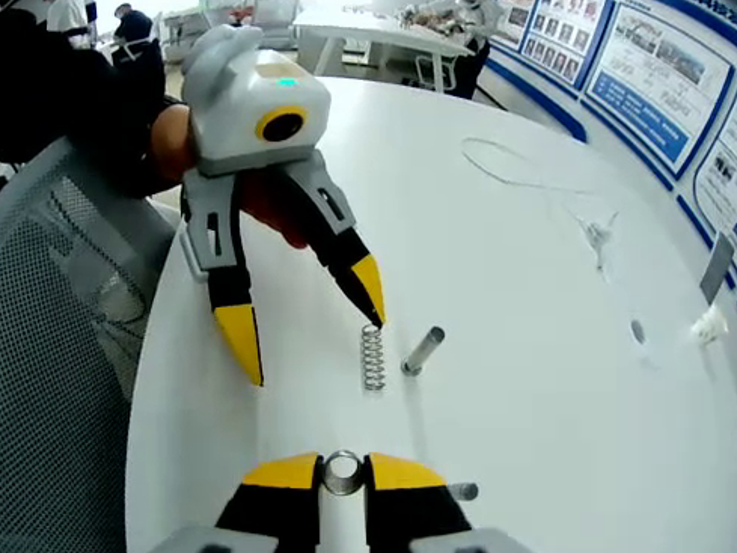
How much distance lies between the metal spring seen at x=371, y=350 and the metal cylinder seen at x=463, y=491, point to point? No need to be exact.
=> Straight line: 132 mm.
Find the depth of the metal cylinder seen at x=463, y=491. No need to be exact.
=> Estimated at 148 mm.
